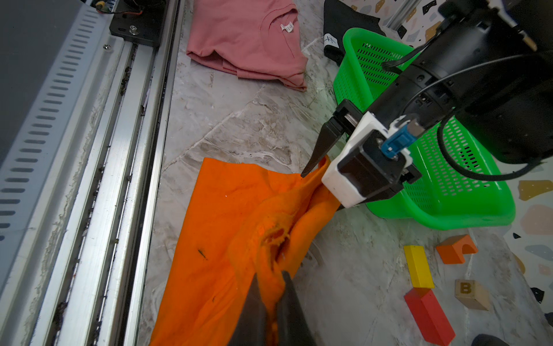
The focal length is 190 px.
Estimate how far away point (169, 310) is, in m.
0.19
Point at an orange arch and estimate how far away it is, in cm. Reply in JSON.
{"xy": [456, 248], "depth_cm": 33.5}
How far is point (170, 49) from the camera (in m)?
0.34
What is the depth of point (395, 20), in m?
0.71
